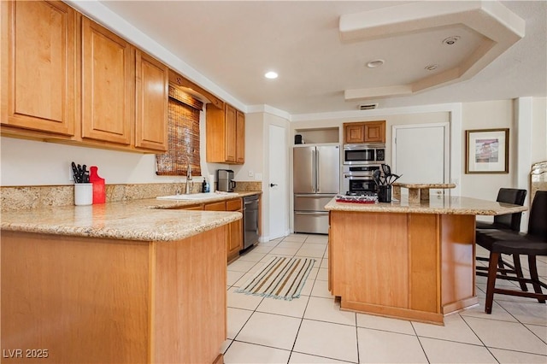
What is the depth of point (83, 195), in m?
1.918
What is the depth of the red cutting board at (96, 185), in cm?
208.4
